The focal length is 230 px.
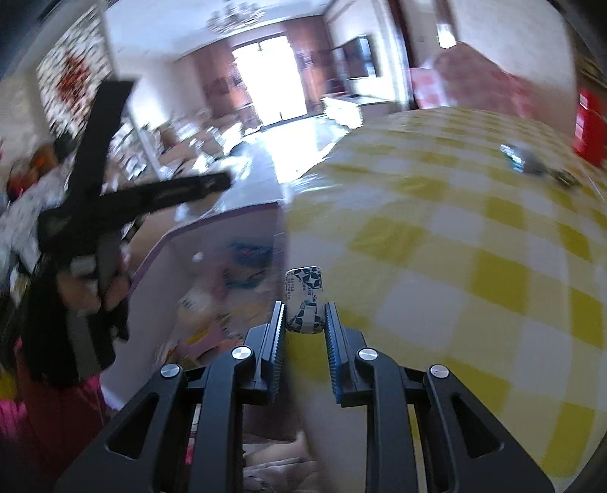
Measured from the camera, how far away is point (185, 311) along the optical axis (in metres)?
0.320

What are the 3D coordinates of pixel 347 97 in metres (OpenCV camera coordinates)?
(0.728, -2.655, 3.320)

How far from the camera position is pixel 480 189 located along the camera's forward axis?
0.237 metres

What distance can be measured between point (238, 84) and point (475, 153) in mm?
5141

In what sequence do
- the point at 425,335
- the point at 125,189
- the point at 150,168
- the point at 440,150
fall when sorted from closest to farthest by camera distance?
1. the point at 125,189
2. the point at 425,335
3. the point at 440,150
4. the point at 150,168

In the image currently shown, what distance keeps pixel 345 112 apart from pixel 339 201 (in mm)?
3591

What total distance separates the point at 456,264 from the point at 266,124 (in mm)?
5309

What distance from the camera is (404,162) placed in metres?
0.325

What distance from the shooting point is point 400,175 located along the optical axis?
29.6 cm

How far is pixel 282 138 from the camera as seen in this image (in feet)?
12.094

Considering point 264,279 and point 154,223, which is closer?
point 264,279

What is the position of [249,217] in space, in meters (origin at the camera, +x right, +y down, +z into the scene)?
(-0.089, -0.056, 0.363)

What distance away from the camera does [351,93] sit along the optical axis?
12.077 feet

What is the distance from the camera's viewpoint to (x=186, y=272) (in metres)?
0.414

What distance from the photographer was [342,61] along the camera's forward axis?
328.0 cm

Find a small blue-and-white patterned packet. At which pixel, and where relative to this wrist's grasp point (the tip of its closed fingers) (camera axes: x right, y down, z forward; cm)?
(304, 296), offset (-0.2, -1.3, -0.8)

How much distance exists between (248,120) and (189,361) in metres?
5.211

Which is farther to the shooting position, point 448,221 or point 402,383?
point 448,221
